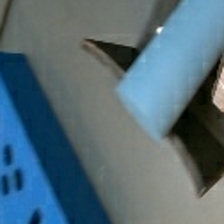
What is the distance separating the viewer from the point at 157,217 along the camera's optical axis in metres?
0.266

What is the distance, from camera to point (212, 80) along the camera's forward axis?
0.715ft

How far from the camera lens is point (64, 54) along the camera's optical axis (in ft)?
1.109

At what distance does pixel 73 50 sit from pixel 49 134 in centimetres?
7.7

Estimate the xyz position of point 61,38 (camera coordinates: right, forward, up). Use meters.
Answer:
(-0.061, 0.341, 0.067)

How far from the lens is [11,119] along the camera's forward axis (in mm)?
323

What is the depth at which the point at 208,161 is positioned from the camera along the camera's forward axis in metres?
0.183

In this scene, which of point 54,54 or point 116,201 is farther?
point 54,54

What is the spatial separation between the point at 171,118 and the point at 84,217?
15.2cm

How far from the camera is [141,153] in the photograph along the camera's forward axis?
0.275 m

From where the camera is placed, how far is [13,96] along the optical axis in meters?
0.330

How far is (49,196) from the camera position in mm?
286

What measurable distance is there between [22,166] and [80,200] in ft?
0.230

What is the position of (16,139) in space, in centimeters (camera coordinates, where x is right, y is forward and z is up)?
(-10.3, 31.8, -2.2)

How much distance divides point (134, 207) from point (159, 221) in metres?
0.029

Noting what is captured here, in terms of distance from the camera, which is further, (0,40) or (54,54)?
(0,40)

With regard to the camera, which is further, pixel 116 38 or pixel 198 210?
pixel 116 38

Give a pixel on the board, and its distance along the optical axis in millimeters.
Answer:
(18, 198), 319 millimeters
